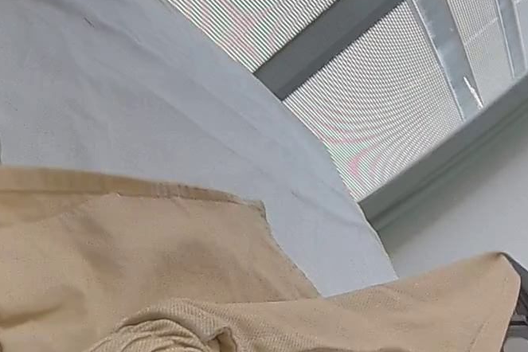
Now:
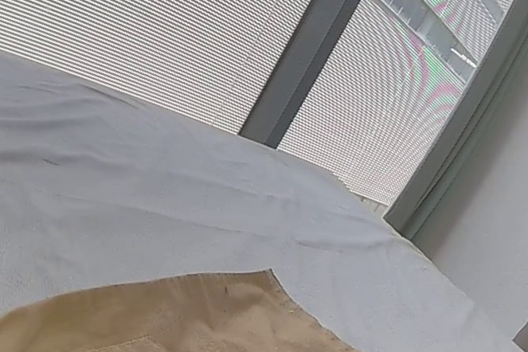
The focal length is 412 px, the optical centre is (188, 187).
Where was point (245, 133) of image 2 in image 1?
[258, 77]
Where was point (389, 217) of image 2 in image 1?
[360, 206]
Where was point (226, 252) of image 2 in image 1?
[230, 175]
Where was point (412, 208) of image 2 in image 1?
[374, 209]
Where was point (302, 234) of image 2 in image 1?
[290, 188]
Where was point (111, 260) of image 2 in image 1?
[133, 138]
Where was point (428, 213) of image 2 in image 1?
[387, 219]
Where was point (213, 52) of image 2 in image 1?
out of view
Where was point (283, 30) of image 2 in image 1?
out of view
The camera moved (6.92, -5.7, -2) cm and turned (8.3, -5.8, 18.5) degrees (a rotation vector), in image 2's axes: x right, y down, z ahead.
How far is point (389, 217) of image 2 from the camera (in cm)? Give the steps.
Same point in image 1: (360, 206)
Lens distortion: too large to triangulate
Depth ≈ 203.7 cm
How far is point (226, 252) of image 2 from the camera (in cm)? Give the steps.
Same point in image 1: (230, 175)
Lens distortion: small
With the camera's turn undone = (230, 175) rotated by (-8.3, 5.8, -18.5) degrees = (276, 214)
Disparity in x = 276 - 226 = 50 px
Pixels from centre = 276 - 188 = 88 px
Depth = (focal length × move right - pixels from centre × move ahead) / disparity = (412 × 6.92 - 88 × (-2)) / 50 = (2851.04 - (-176)) / 50 = 3027.04 / 50 = 60.5 cm
